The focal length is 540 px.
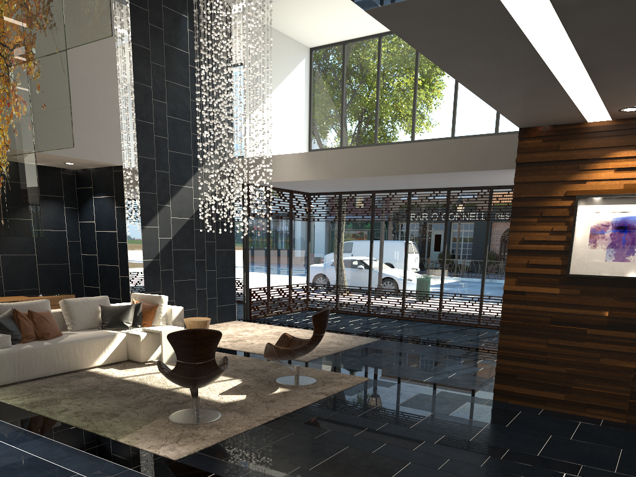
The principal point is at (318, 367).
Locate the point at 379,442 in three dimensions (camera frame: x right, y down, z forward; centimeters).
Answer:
(53, 65, 460)

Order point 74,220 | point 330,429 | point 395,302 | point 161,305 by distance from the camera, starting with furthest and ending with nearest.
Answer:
point 395,302, point 74,220, point 161,305, point 330,429

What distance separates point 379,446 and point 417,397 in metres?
1.62

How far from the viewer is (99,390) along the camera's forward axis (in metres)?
5.96

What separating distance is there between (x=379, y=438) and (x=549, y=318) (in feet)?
7.44

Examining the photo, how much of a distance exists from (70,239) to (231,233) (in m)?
3.01

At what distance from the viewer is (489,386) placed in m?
6.52

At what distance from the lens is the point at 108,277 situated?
30.4 feet

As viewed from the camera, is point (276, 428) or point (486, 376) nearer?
point (276, 428)

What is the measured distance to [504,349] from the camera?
5764 mm

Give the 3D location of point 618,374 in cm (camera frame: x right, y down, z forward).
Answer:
(292, 7, 520)

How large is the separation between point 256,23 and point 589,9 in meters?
7.06

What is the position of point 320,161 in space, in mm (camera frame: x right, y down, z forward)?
(40, -3809, 9902)

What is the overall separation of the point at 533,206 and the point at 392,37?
777 cm

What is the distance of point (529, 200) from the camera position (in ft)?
17.6

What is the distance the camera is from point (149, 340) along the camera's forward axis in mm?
7257

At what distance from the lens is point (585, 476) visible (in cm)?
401

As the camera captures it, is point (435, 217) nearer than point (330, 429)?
No

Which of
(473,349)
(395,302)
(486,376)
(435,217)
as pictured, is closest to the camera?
(486,376)

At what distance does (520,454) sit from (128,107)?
25.9 ft

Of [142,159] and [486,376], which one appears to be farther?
[142,159]

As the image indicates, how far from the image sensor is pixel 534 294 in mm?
5487

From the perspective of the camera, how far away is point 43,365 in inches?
249
